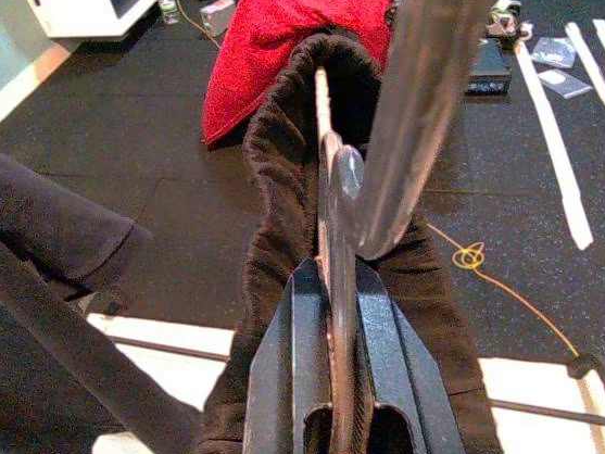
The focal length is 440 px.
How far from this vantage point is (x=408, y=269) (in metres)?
0.13

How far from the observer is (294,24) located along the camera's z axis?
1036mm

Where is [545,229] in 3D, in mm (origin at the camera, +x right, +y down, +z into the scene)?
(576, 6, 1058)

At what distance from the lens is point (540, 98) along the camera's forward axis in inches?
54.49

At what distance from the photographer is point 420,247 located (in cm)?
13.6

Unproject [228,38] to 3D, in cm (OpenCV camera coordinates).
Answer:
(-20.0, -50.7, 116.5)

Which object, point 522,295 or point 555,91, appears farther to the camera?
point 555,91

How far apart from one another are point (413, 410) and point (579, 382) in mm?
964

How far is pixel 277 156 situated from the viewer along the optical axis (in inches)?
5.15

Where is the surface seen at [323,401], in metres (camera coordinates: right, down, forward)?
(0.003, 0.027, 0.068)

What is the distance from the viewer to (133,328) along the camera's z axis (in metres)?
1.00

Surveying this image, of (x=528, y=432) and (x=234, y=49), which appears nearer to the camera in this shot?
(x=528, y=432)

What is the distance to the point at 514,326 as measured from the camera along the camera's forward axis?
3.014ft

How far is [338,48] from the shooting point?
13.8 centimetres

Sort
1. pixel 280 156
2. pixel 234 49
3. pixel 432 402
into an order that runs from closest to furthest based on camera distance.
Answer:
1. pixel 432 402
2. pixel 280 156
3. pixel 234 49

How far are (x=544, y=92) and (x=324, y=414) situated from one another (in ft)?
5.25

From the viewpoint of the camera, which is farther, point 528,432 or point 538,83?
point 538,83

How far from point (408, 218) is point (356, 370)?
2.9cm

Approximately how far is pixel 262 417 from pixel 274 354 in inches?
0.43

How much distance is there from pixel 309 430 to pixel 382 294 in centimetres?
2.8

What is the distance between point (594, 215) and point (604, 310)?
263 millimetres

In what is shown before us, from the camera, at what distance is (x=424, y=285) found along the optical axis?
13.1cm

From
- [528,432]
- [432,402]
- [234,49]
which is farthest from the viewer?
[234,49]
